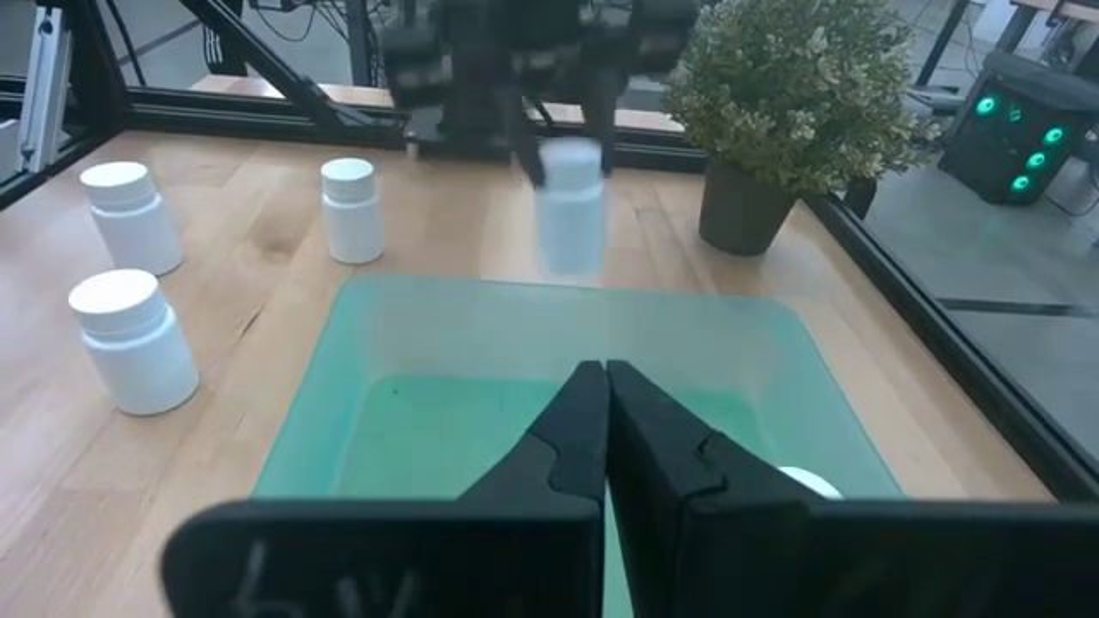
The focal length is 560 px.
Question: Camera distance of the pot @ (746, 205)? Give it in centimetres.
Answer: 45.8 centimetres from the camera.

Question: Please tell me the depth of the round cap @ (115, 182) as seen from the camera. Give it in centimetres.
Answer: It's about 34.5 centimetres away.

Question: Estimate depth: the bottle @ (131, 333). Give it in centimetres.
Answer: Somewhere near 26.7 centimetres.

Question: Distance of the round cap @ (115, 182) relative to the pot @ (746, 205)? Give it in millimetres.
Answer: Roughly 445 millimetres.

